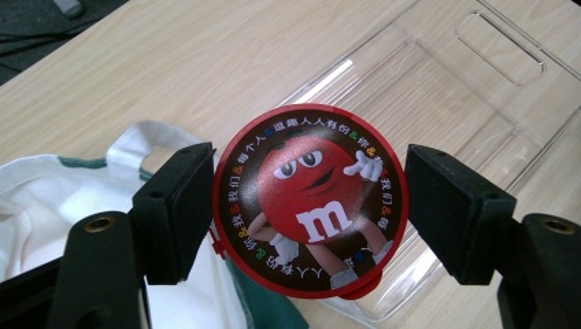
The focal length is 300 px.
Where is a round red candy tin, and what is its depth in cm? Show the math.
Position in the image: (308, 192)
Edge pixels: (213, 201), (407, 201)
Size in pixels = 407 - 213 = 194 px
True size: about 5.8 cm
Distance = focal length * true size / size in pixels = 300 * 5.8 / 194 = 9.0 cm
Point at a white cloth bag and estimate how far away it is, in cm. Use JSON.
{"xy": [56, 188], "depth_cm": 23.2}
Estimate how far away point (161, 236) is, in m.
0.07
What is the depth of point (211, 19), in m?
0.34
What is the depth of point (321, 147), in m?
0.09
